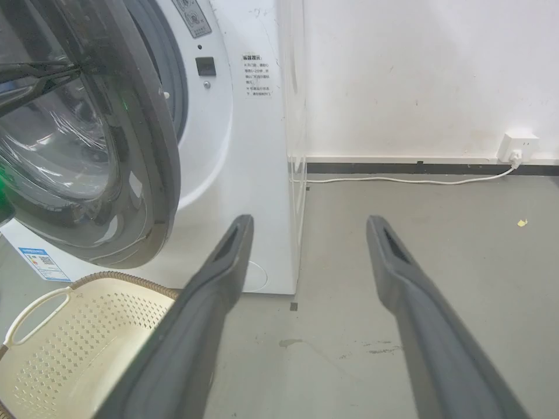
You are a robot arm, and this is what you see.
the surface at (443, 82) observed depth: 78.6 cm
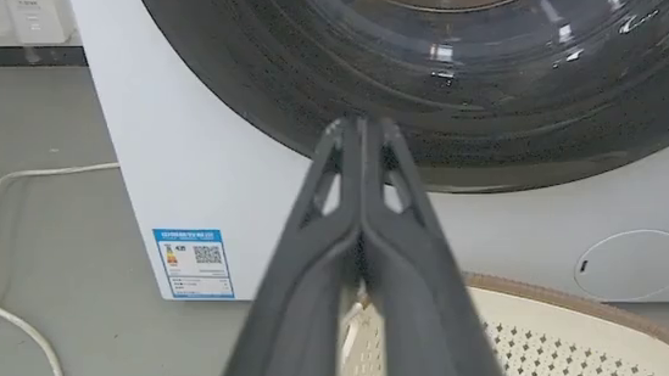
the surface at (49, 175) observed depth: 91.6 cm
